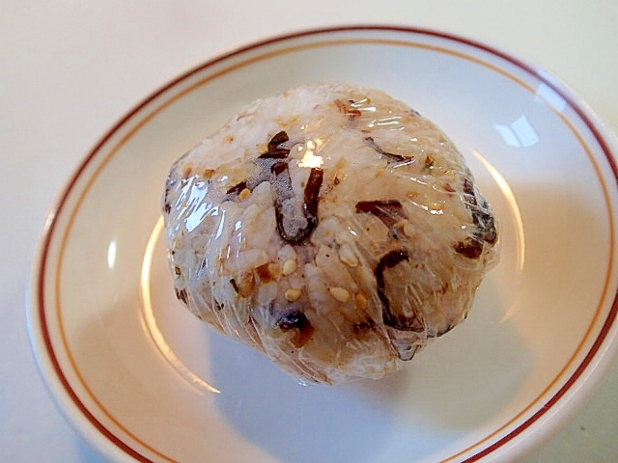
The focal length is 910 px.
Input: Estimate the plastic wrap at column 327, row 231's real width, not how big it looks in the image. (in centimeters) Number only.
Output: 7.8
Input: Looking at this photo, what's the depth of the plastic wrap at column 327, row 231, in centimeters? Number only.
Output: 20.7
